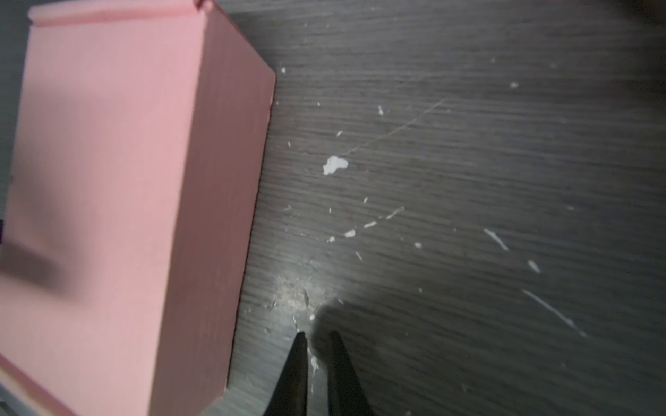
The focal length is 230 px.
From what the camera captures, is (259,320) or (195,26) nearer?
(195,26)

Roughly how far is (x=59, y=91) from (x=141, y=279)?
86 millimetres

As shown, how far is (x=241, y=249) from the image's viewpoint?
109mm

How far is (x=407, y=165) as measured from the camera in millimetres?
91

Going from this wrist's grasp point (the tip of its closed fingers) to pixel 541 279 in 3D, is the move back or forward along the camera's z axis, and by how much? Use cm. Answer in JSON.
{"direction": "back", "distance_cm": 1.7}

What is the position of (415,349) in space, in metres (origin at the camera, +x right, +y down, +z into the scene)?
(0.038, 0.051, 0.090)

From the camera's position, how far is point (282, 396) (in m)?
0.06

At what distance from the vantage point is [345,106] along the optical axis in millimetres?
100

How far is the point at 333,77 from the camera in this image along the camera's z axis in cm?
10.1

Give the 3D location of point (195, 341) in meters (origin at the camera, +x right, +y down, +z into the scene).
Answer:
(-0.048, 0.049, 0.093)

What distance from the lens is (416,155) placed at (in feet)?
0.30

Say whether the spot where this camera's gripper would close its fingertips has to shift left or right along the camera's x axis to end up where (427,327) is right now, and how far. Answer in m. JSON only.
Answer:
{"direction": "right", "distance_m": 0.043}

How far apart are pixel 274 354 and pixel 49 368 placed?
9.0 centimetres

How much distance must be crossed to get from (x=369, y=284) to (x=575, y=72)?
0.10 metres

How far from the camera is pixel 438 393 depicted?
0.285ft

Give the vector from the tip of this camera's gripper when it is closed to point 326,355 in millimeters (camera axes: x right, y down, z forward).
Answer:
(5, 8, 6)

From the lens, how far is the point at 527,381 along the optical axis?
0.257ft

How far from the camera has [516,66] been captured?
8.1 cm

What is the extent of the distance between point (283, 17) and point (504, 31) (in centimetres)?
9.0

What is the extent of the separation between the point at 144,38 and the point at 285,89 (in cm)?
5.3

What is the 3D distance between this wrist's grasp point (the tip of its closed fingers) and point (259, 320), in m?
0.03

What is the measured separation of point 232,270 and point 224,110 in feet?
0.21

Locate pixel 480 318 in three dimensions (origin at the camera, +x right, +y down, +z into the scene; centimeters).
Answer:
(5.8, 3.6, 8.3)

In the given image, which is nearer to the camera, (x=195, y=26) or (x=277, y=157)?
(x=195, y=26)
